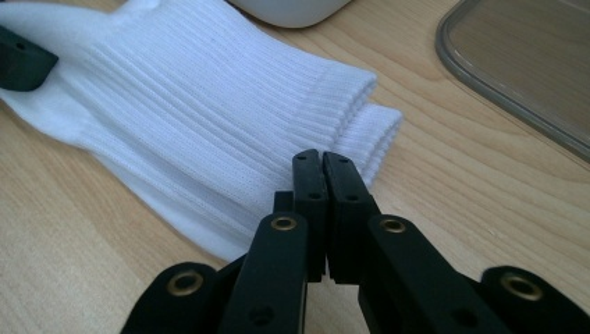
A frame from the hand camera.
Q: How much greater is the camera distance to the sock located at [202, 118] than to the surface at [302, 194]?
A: 3.4cm
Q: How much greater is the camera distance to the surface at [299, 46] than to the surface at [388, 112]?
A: 4.0cm
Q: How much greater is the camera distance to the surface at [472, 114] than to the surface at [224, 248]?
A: 6.1cm
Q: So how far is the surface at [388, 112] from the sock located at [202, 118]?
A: 7.5cm
